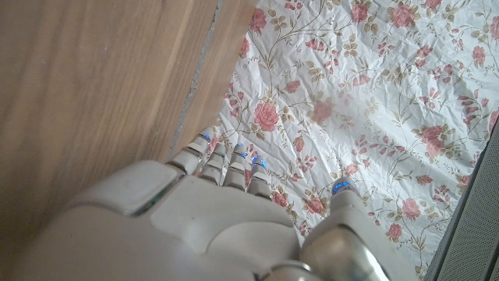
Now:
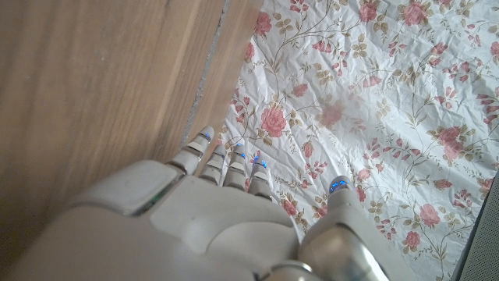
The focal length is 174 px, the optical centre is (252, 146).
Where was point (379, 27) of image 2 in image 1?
[369, 28]
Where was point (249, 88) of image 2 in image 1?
[244, 83]
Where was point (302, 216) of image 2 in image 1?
[292, 208]
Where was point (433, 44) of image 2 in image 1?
[420, 47]
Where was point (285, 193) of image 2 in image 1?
[276, 186]
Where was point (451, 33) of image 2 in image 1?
[436, 36]
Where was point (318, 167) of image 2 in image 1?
[308, 161]
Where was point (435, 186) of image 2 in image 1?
[417, 182]
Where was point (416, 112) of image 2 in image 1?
[402, 110]
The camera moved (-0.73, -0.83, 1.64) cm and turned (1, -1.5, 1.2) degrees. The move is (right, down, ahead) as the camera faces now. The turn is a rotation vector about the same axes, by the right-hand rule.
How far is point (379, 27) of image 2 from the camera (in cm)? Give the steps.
Same point in image 1: (369, 28)
Lens distortion: small, but non-square pixels can throw off triangulation
Depth by eye ≈ 48.7 cm
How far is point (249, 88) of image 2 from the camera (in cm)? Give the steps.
Same point in image 1: (244, 83)
Lens distortion: small
Without the rotation = (244, 83) rotated by (-1, 1.5, -1.2) degrees = (247, 87)
Disparity in x = 247 - 249 = -2 px, too small to triangulate
Depth by eye ≈ 51.4 cm
